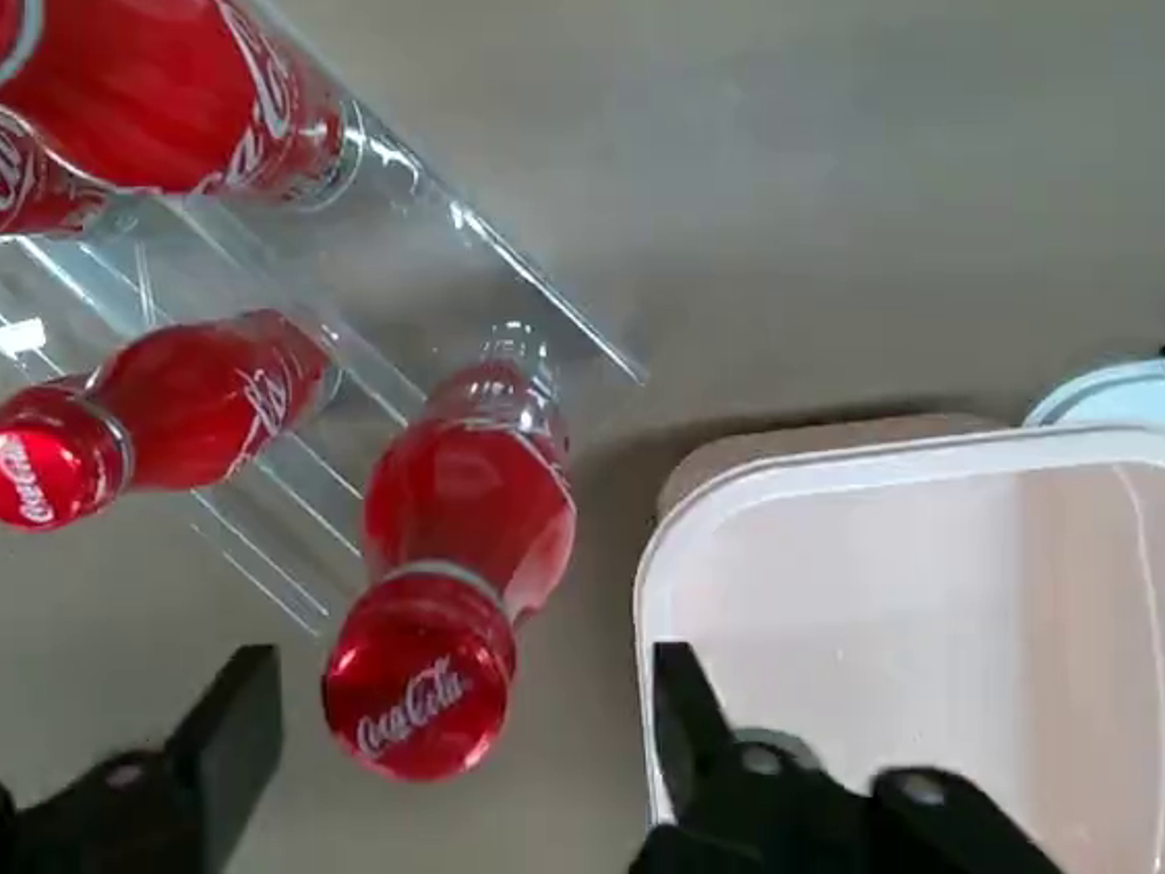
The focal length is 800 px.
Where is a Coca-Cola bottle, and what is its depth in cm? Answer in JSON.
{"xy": [468, 502], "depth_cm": 16.1}
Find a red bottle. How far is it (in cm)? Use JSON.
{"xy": [189, 402], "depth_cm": 23.1}
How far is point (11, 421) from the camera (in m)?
0.180
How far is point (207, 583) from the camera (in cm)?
47.6
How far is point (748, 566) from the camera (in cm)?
44.8
